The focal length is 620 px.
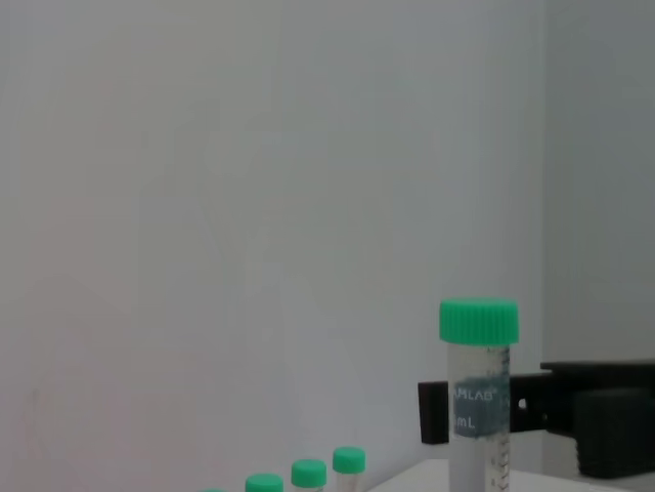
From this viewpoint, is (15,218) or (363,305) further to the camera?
(363,305)

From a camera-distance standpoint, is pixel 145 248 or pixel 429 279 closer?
pixel 145 248

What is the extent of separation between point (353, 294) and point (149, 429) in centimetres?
27.7

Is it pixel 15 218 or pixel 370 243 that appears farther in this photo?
pixel 370 243

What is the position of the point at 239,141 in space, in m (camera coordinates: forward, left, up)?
(0.559, 0.072, 0.096)

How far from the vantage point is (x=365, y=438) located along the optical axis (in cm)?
70.5

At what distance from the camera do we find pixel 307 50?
0.630 meters

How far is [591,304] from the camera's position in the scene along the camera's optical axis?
3.302 ft

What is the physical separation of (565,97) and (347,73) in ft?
1.739

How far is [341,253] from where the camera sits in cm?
67.1

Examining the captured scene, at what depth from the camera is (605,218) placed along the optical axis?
3.276 ft

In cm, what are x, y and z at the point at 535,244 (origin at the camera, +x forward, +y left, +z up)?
(105.3, -36.1, 0.7)

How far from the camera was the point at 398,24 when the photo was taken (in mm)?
758

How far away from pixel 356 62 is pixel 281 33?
0.396ft

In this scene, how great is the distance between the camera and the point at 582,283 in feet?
3.334

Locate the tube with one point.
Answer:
(479, 399)

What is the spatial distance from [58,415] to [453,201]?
23.11 inches

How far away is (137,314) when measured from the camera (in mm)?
477
